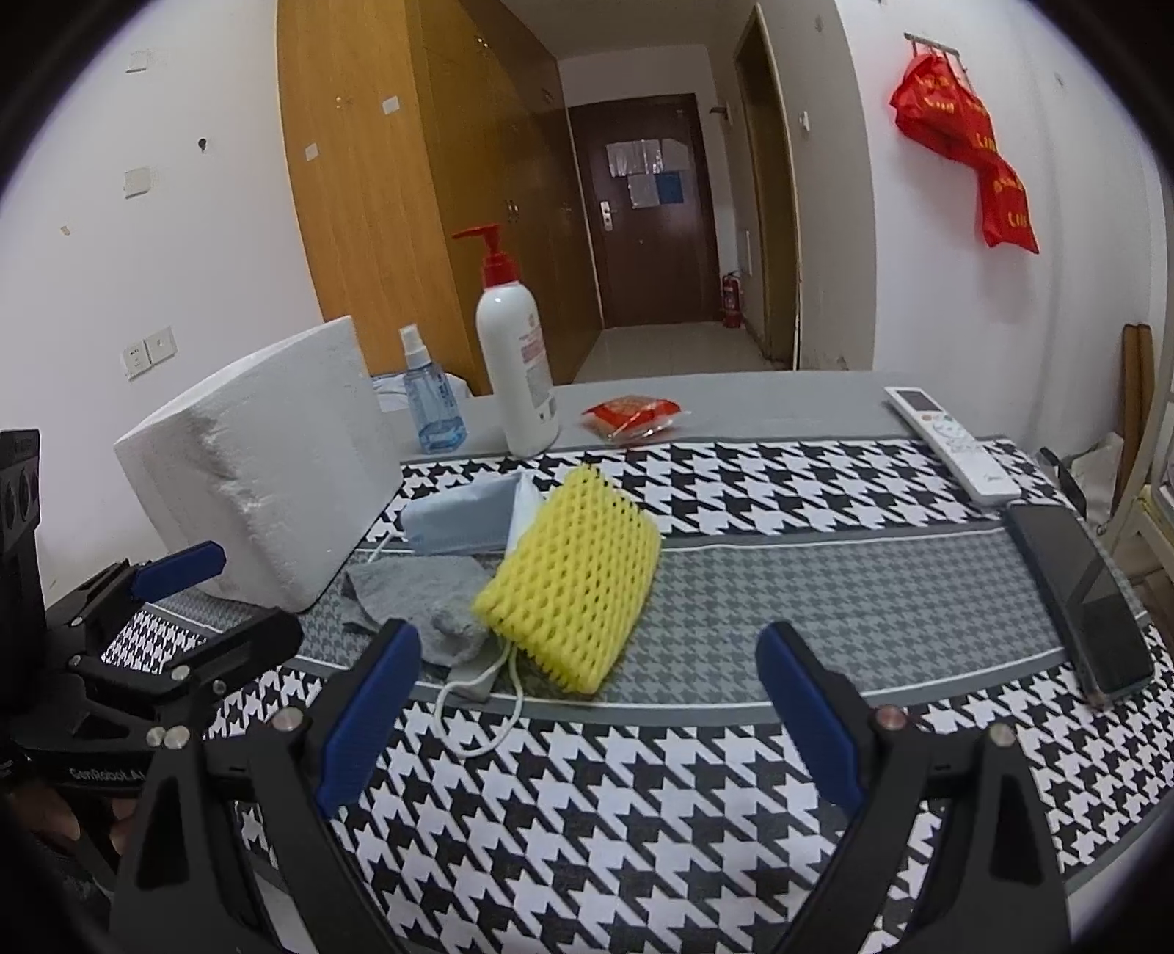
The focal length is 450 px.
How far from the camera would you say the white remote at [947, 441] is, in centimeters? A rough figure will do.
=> Roughly 27 cm
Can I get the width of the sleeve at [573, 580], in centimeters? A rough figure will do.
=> Roughly 7 cm
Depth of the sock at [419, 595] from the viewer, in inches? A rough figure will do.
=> Roughly 9 in
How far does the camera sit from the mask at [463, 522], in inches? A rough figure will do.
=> Roughly 10 in
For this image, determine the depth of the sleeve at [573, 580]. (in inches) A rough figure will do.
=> Roughly 8 in
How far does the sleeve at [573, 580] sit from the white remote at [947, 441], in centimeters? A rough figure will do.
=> Roughly 31 cm
